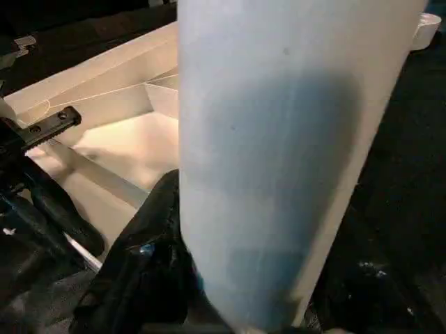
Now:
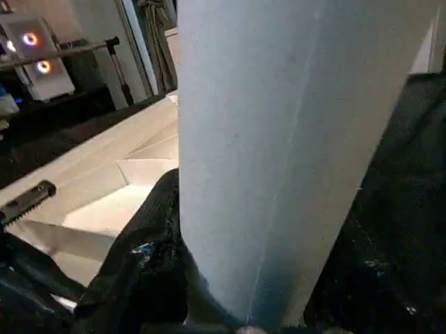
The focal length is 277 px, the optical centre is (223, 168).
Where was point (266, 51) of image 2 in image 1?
out of view
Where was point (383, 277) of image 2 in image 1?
on the gripper
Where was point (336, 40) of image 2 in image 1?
out of view
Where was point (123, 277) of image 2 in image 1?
on the gripper
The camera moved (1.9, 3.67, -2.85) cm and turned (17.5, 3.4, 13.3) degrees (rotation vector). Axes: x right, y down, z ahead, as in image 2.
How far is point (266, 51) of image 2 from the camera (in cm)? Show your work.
In image 1: out of view, so can't triangulate
Depth by eye ≈ 4.0 cm
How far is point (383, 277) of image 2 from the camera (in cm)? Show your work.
In image 1: it moves with the camera, so can't triangulate
Depth by eye ≈ 5.9 cm
